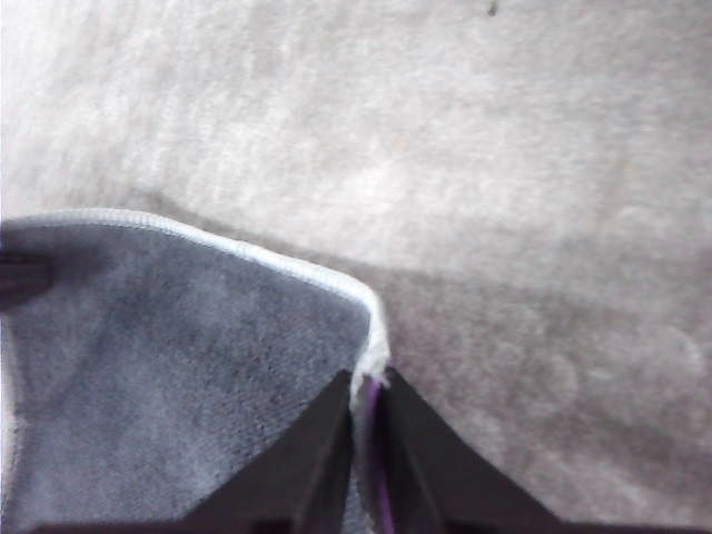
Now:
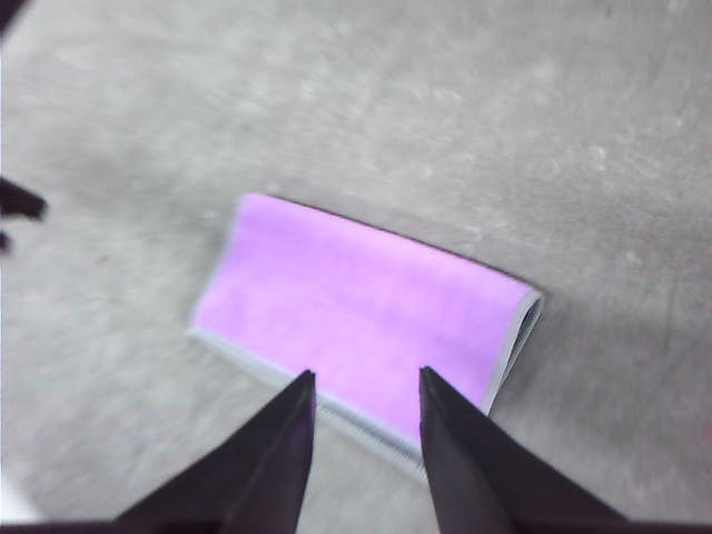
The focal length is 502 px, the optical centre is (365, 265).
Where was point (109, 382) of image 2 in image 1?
out of view
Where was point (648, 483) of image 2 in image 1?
out of view
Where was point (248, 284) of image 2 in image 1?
out of view
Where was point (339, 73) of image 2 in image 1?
[104, 199]
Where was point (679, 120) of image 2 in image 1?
[693, 345]
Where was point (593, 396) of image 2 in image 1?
out of view
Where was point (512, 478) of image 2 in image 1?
on the gripper
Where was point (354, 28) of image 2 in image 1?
[117, 108]
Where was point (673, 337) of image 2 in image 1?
out of view
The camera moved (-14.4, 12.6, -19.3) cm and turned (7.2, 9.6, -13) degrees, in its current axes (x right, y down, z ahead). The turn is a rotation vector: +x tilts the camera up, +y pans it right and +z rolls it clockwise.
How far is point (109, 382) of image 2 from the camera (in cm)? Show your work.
Match in image 1: out of view, so can't triangulate
Depth ≈ 39.4 cm
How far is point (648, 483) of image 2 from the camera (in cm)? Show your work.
Match in image 1: out of view, so can't triangulate
Depth ≈ 23.7 cm
